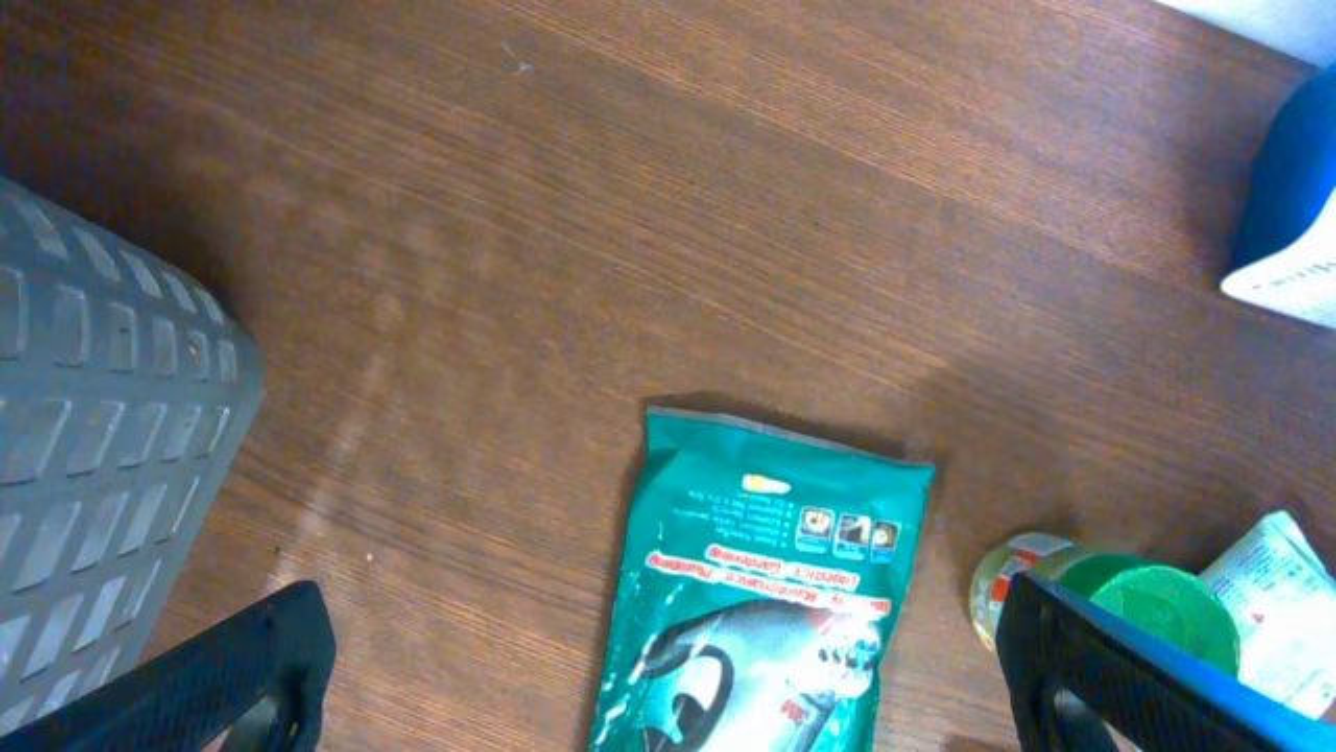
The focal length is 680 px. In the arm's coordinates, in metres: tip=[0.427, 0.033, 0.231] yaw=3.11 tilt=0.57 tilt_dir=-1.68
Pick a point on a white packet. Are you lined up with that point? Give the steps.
White packet: at (1268, 577)
Where the gripper would land: (643, 500)
Gap right in the image ≈ 0.296 m
Gap up in the image ≈ -0.035 m
Image right, in the arm's axes = (cos(yaw), sin(yaw)) = (cos(3.11), sin(3.11)) = (-1.000, 0.032)
Image up, in the arm's axes = (-sin(yaw), cos(yaw)) = (-0.032, -1.000)
Move = gap right × image right + gap up × image up = 0.296 × (-1.000, 0.032) + (-0.035) × (-0.032, -1.000) = (-0.295, 0.044) m
Target = tip + move = (0.427, 0.033) + (-0.295, 0.044) = (0.132, 0.077) m
Length of the move = √((-0.295)² + 0.044²) = 0.298 m
Lined up (within 0.02 m)? 0.298 ≥ 0.02, so no
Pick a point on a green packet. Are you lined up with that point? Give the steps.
Green packet: at (777, 514)
Where the gripper would land: (643, 500)
Gap right in the image ≈ 0.061 m
Gap up in the image ≈ -0.005 m
Image right, in the arm's axes = (cos(yaw), sin(yaw)) = (cos(3.11), sin(3.11)) = (-1.000, 0.032)
Image up, in the arm's axes = (-sin(yaw), cos(yaw)) = (-0.032, -1.000)
Move = gap right × image right + gap up × image up = 0.061 × (-1.000, 0.032) + (-0.005) × (-0.032, -1.000) = (-0.061, 0.007) m
Target = tip + move = (0.427, 0.033) + (-0.061, 0.007) = (0.366, 0.040) m
Length of the move = √((-0.061)² + 0.007²) = 0.061 m
Lined up (within 0.02 m)? 0.061 ≥ 0.02, so no
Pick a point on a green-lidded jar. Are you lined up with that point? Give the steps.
Green-lidded jar: at (1138, 588)
Where the gripper would land: (643, 500)
Gap right in the image ≈ 0.188 m
Gap up in the image ≈ -0.027 m
Image right, in the arm's axes = (cos(yaw), sin(yaw)) = (cos(3.11), sin(3.11)) = (-1.000, 0.032)
Image up, in the arm's axes = (-sin(yaw), cos(yaw)) = (-0.032, -1.000)
Move = gap right × image right + gap up × image up = 0.188 × (-1.000, 0.032) + (-0.027) × (-0.032, -1.000) = (-0.187, 0.033) m
Target = tip + move = (0.427, 0.033) + (-0.187, 0.033) = (0.240, 0.066) m
Length of the move = √((-0.187)² + 0.033²) = 0.190 m
Lined up (within 0.02 m)? 0.190 ≥ 0.02, so no
